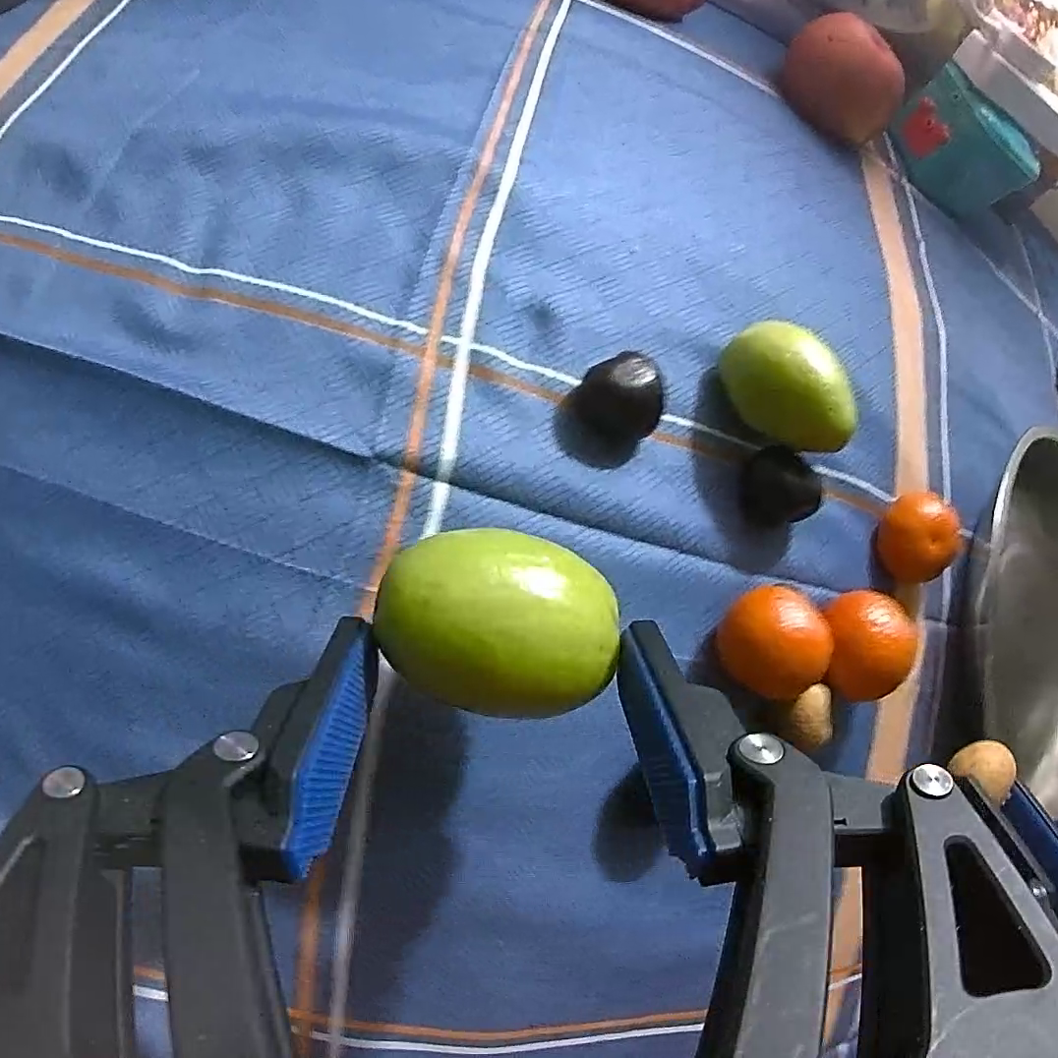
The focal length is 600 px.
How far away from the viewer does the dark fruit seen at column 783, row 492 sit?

17.9 cm

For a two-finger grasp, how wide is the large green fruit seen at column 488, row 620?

4.7 cm

